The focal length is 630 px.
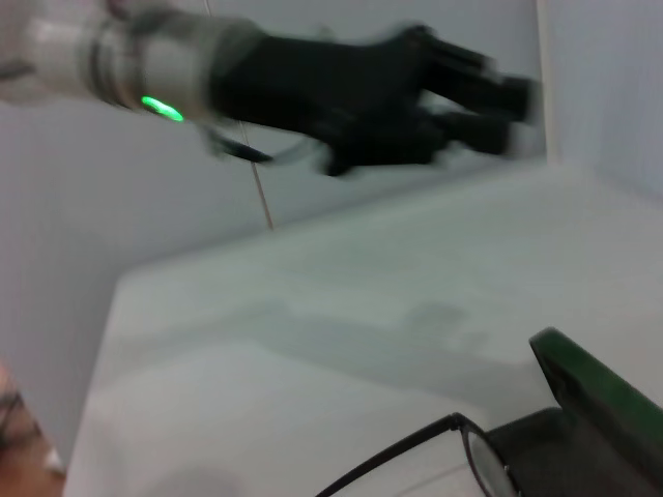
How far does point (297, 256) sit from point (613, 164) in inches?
16.61

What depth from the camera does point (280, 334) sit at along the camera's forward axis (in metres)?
0.65

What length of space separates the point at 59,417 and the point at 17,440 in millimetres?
816

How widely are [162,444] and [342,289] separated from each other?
0.858ft

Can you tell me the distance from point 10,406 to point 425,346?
1518mm

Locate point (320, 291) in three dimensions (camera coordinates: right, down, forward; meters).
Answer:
(-0.021, 0.048, 0.719)

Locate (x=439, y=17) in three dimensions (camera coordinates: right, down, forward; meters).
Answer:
(0.133, -0.307, 0.833)

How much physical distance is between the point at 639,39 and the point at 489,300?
346 millimetres

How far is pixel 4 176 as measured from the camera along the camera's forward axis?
75.0 centimetres

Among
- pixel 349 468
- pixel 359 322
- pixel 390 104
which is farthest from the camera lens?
pixel 359 322

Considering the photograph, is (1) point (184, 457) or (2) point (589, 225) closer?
(1) point (184, 457)

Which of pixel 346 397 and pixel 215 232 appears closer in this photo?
pixel 346 397

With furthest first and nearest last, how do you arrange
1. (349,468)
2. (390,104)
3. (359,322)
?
1. (359,322)
2. (349,468)
3. (390,104)

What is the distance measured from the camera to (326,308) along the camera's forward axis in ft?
2.24

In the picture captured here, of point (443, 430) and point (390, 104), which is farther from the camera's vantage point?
point (443, 430)

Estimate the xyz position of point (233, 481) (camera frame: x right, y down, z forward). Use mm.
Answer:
(-81, 179, 487)

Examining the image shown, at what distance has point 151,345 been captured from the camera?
68.1 cm

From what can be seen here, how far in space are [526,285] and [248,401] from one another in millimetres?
309

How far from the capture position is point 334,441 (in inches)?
20.04

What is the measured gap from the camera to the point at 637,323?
56.3 centimetres

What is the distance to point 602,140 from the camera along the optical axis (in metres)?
0.82

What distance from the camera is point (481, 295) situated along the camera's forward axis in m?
0.66

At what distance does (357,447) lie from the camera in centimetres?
49.6
